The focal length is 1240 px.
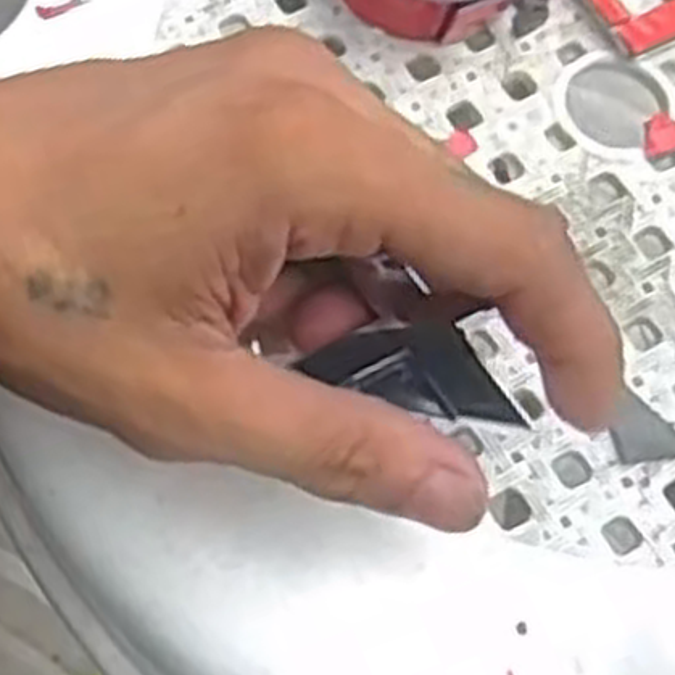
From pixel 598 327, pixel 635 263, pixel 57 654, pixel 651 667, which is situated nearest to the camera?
pixel 598 327

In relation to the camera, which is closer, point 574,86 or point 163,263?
point 163,263

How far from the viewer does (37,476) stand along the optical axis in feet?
0.84

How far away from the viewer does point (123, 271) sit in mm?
204

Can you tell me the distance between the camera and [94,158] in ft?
0.66

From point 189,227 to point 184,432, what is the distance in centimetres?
3.7

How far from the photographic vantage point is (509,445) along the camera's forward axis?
266 mm

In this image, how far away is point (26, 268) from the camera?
0.20m

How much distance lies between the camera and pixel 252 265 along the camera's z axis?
0.687 feet

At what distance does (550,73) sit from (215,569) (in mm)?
143

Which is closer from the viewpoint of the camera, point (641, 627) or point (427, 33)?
point (641, 627)

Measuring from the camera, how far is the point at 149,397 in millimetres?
210

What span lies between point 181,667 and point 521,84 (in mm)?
156

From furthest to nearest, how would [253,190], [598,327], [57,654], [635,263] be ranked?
[57,654] > [635,263] > [598,327] > [253,190]

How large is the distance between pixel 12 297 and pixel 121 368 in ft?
0.07

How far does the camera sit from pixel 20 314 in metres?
0.20

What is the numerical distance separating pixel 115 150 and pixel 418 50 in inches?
4.70

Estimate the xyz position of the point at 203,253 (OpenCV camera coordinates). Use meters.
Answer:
(-0.022, -0.014, 0.203)

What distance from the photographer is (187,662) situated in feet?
0.81

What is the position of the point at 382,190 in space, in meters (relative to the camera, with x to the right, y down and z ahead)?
(0.007, -0.024, 0.203)

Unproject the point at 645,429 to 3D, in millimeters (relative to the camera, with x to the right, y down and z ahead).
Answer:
(63, 19, 272)

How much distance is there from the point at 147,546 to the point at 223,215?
0.266 ft

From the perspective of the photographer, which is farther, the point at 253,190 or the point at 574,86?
the point at 574,86
